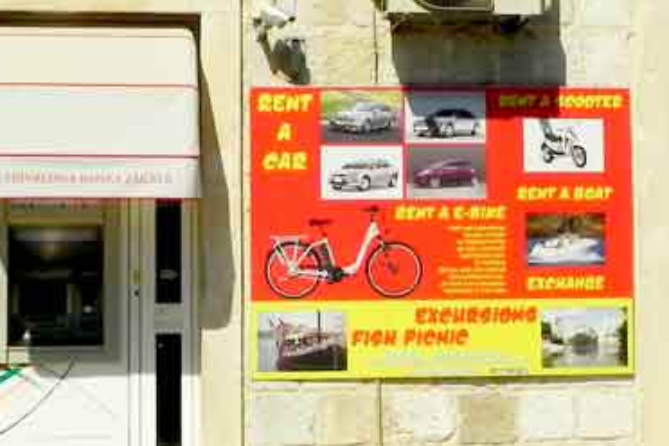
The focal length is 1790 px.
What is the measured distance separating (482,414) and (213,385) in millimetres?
1519

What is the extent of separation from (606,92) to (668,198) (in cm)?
70

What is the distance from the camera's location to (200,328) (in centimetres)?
1006

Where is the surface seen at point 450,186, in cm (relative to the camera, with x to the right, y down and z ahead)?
(65, -21, 1010)

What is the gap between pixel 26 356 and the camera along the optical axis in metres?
10.0

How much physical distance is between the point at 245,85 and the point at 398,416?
6.67ft

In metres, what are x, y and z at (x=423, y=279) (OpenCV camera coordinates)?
(0.50, 0.32, 10.07)

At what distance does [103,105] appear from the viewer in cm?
960

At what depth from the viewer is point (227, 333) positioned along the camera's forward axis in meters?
9.94

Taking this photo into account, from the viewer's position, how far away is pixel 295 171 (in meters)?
10.0

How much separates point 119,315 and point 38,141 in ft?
3.81

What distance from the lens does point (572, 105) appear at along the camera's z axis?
10.2m

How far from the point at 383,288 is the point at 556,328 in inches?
39.8

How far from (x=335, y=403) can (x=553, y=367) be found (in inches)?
49.2

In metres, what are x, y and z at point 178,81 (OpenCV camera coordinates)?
(-0.83, -0.76, 9.69)

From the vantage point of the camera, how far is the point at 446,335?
10075 millimetres

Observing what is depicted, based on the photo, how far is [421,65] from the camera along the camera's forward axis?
33.3 ft

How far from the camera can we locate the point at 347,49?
10097 millimetres
